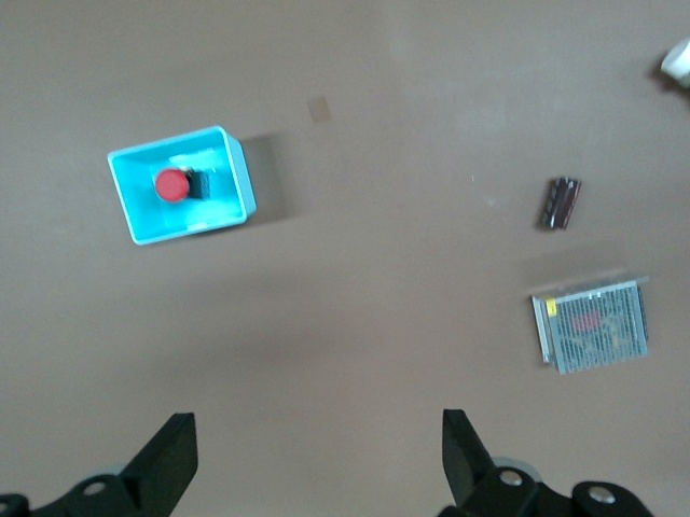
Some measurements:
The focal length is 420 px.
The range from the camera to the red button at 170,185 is 47.1 centimeters.
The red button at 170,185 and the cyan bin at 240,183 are 7.8 centimeters apart.
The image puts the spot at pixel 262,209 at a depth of 54.7 centimeters.
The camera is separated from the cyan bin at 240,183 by 49.3 centimeters.
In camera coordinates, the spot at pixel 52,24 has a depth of 51.9 centimeters.
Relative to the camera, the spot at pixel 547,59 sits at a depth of 49.1 centimeters.
